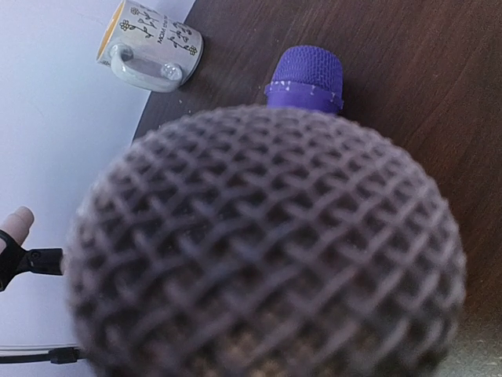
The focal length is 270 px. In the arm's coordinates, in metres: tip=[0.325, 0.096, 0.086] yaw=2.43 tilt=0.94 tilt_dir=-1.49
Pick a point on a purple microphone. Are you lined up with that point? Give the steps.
Purple microphone: at (307, 80)
Going straight down, the gripper lands at: (350, 292)
Error right in the image ≈ 0.005 m, after correcting for the viewing angle (in raw pixels, the point is left of the landing spot)
Error up in the image ≈ 0.119 m
Image right, in the arm's axes = (cos(yaw), sin(yaw)) = (cos(2.43), sin(2.43)) = (-0.757, 0.653)
Image up, in the arm's axes = (-sin(yaw), cos(yaw)) = (-0.653, -0.757)
Move = error right × image right + error up × image up = 0.005 × (-0.757, 0.653) + 0.119 × (-0.653, -0.757) = (-0.081, -0.087) m
Goal = tip + move = (0.325, 0.096) + (-0.081, -0.087) = (0.244, 0.009) m
Distance to move = √((-0.081)² + (-0.087)²) = 0.119 m
Lined up (within 0.02 m)? 0.119 ≥ 0.02, so no
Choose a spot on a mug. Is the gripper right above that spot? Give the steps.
Mug: at (152, 51)
Going straight down, the gripper lands at: (350, 292)
Error right in the image ≈ -0.170 m
Error up in the image ≈ 0.239 m
Image right, in the arm's axes = (cos(yaw), sin(yaw)) = (cos(2.43), sin(2.43)) = (-0.757, 0.653)
Image up, in the arm's axes = (-sin(yaw), cos(yaw)) = (-0.653, -0.757)
Move = error right × image right + error up × image up = -0.170 × (-0.757, 0.653) + 0.239 × (-0.653, -0.757) = (-0.027, -0.292) m
Goal = tip + move = (0.325, 0.096) + (-0.027, -0.292) = (0.298, -0.196) m
Distance to move = √((-0.027)² + (-0.292)²) = 0.293 m
Lined up (within 0.02 m)? 0.293 ≥ 0.02, so no
